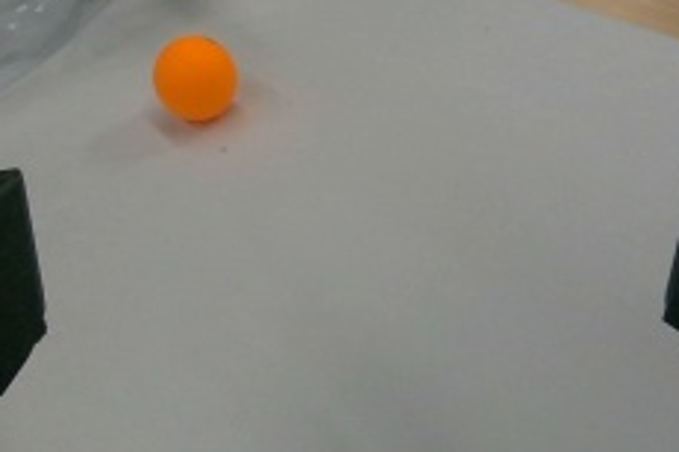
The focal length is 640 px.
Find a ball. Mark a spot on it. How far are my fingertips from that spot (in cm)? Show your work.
Where the fingertips would meet: pixel (358, 239), depth ~ 11.2 cm
Ball: pixel (192, 74), depth ~ 29.4 cm
Forward = object depth - fingertip depth = 29.4 - 11.2 = 18.2 cm
Right of the fingertips ~ -6.2 cm
Down from the fingertips ~ -6.5 cm
Straight-line distance = sqrt(forward**2 + right**2 + down**2) = sqrt(18.2**2 + (-6.2)**2 + (-6.5)**2) = 20.3 cm
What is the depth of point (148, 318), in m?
0.232
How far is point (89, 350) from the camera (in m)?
0.224
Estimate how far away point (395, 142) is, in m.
0.291
